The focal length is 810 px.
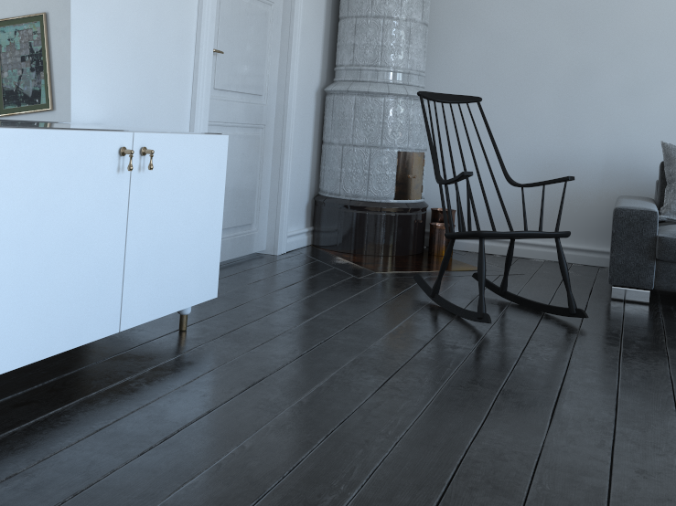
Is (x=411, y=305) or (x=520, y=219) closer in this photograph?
(x=411, y=305)

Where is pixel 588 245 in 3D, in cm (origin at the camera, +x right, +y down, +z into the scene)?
(165, -5, 527)

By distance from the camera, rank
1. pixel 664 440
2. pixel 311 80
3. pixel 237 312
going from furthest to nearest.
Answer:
pixel 311 80 → pixel 237 312 → pixel 664 440

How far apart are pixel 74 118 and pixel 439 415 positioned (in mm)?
1743

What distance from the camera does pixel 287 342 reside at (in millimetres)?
2998

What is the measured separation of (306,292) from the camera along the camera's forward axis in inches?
153

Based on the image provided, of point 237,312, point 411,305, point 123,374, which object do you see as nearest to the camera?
point 123,374

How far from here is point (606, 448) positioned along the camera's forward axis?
217 cm

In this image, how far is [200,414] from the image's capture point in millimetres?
2260

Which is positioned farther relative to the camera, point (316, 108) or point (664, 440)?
point (316, 108)

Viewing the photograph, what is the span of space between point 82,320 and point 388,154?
2.96 meters

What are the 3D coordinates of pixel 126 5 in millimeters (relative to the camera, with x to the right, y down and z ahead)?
(-865, -1009, 3223)

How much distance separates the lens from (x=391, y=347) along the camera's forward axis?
303cm

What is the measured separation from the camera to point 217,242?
120 inches

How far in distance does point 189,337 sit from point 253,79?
1939 millimetres

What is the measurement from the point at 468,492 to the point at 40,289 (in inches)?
47.1

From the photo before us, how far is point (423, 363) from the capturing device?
2.84 metres

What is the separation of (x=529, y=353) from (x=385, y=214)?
215 centimetres

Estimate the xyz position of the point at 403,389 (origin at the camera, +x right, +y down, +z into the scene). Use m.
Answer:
(0.20, 0.41, 2.56)

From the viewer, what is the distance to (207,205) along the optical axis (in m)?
2.94

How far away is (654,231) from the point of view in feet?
13.2

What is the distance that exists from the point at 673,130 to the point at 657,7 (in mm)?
797

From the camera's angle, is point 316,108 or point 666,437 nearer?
point 666,437
